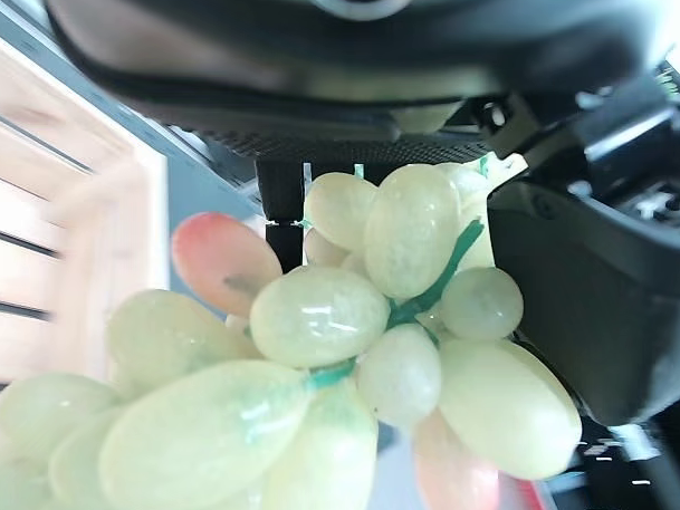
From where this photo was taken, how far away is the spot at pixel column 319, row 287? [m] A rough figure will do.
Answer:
Approx. 0.07 m
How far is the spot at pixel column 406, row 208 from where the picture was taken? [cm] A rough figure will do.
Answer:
Approx. 7 cm
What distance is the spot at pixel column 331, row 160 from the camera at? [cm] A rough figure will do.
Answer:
Approx. 8 cm
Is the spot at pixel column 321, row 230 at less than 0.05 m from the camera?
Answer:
No
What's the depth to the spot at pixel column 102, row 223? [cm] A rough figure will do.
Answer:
Approx. 34 cm
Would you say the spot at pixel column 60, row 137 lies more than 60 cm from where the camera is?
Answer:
No
